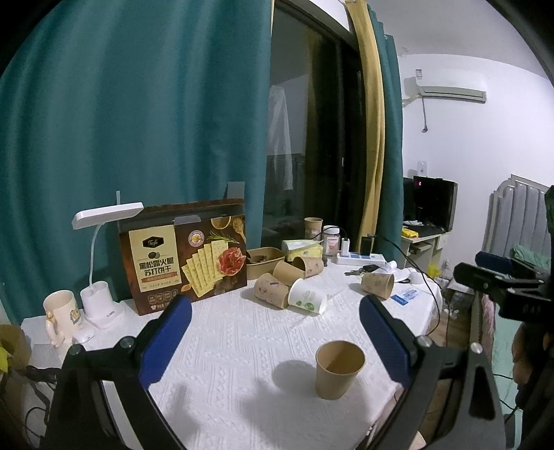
Question: Give me the depth of the white tablecloth at (242, 346). Reply in plain English.
Answer: It's 0.38 m away.

Question: At what distance from the camera does the point at (300, 187) appear? Reply in plain English.
Answer: The point at (300, 187) sits about 1.49 m away.

Question: Estimate how far from the lens the point at (281, 196) is. Reply in plain English.
Answer: About 1.57 m.

Question: How much distance separates the camera from the brown paper cup at (338, 368)? Reply in plain English.
Answer: Close to 0.29 m.

Question: The point at (416, 181) — depth? Reply in plain English.
Answer: 1.64 m or so.

